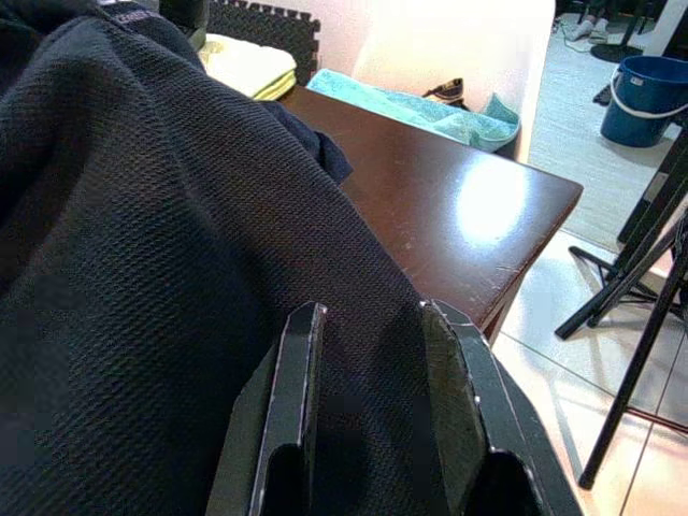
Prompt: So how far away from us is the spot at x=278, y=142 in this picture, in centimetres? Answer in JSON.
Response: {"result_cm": 12}

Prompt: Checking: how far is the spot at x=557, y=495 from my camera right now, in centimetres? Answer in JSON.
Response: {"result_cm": 6}

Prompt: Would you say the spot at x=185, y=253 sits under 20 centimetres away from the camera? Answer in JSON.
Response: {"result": true}

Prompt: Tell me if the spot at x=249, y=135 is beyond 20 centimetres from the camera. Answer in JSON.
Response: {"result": false}

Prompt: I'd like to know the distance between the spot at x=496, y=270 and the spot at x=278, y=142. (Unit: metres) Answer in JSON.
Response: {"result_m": 0.20}

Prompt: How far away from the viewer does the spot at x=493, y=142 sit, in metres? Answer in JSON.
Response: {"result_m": 0.57}

